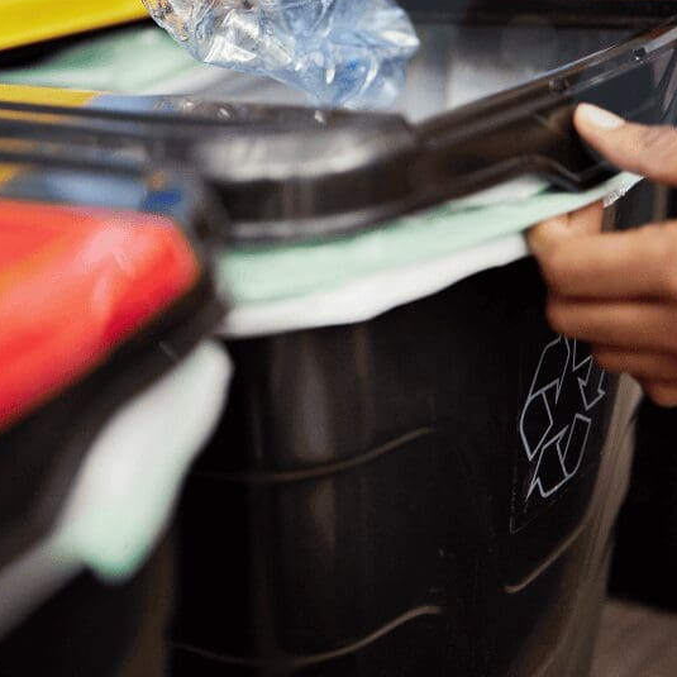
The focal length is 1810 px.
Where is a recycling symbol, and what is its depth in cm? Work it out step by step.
Location: (559, 414)
Opposite edges: (542, 497), (575, 339)
Apparent span = √((575 - 542)² + (497 - 339)²) = 161 px
Physical span ≈ 6.8 cm
Depth = focal length · physical span / apparent span = 1810 · 6.8 / 161 = 76.4 cm
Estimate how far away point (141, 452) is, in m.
0.57
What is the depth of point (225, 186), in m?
0.62
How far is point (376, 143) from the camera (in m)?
0.63
